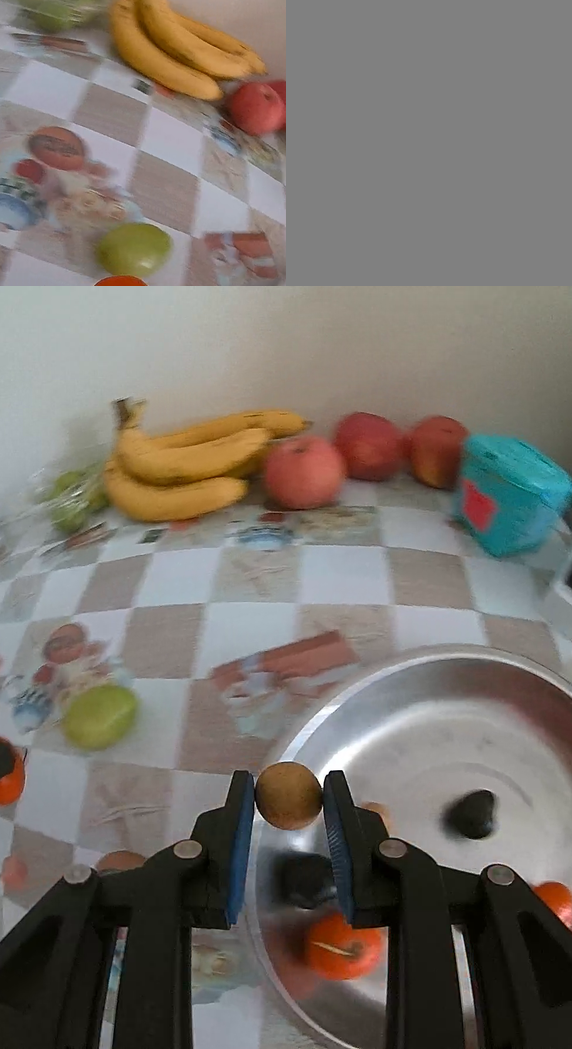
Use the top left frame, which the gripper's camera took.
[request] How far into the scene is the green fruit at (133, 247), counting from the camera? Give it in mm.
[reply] approx. 172 millimeters
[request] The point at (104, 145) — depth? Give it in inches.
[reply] approx. 9.9 inches
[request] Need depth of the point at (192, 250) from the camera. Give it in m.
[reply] approx. 0.227 meters
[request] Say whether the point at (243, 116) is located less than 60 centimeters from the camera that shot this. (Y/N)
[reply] Y
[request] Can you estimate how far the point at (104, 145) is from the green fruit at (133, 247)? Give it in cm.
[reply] approx. 10.6 centimeters
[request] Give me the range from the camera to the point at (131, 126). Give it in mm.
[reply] approx. 277 millimeters
